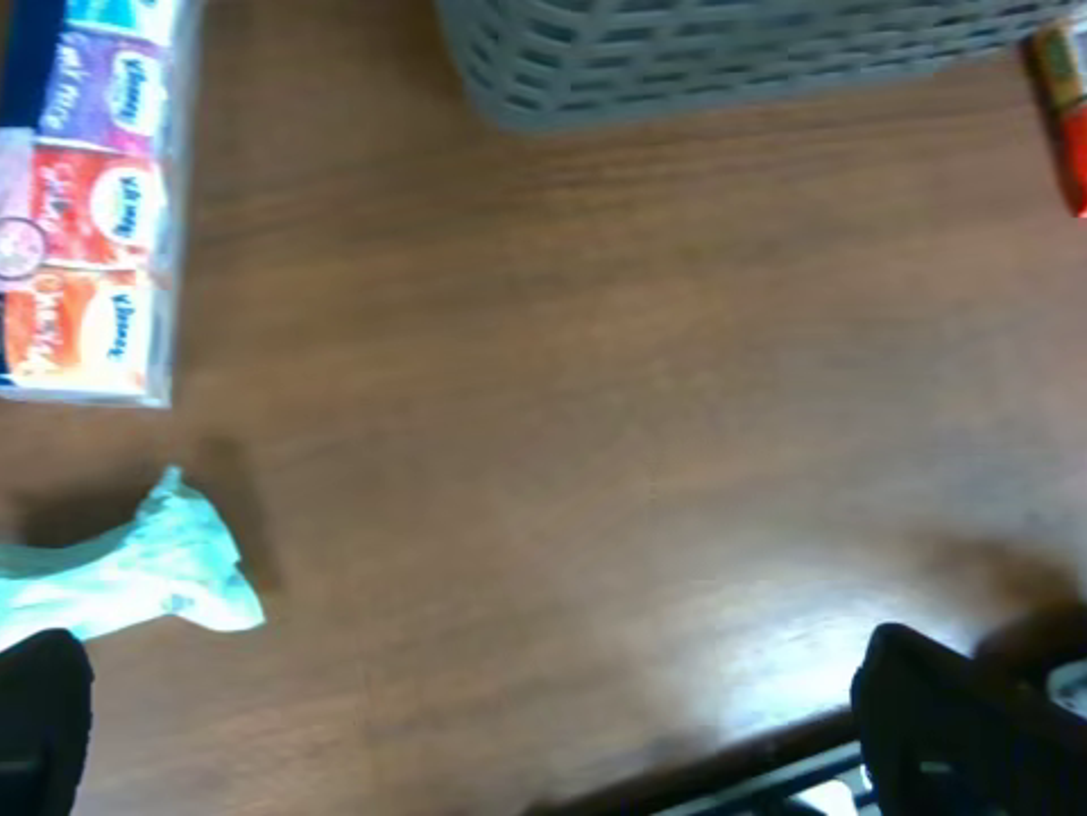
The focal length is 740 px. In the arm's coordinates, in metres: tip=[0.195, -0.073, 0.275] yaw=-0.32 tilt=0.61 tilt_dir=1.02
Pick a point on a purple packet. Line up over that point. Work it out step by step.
Purple packet: pixel (103, 114)
Spot straight below the gripper: (406, 548)
Offset right in the image ≈ -0.141 m
Offset up in the image ≈ 0.191 m
Image right, in the arm's axes = (cos(yaw), sin(yaw)) = (cos(-0.32), sin(-0.32)) = (0.949, -0.315)
Image up, in the arm's axes = (-sin(yaw), cos(yaw)) = (0.315, 0.949)
Move = offset right × image right + offset up × image up = -0.141 × (0.949, -0.315) + 0.191 × (0.315, 0.949) = (-0.074, 0.226) m
Target = tip + move = (0.195, -0.073) + (-0.074, 0.226) = (0.121, 0.153) m
Length of the move = √((-0.074)² + 0.226²) = 0.238 m
Lined up already (within 0.02 m)? 0.238 ≥ 0.02, so no
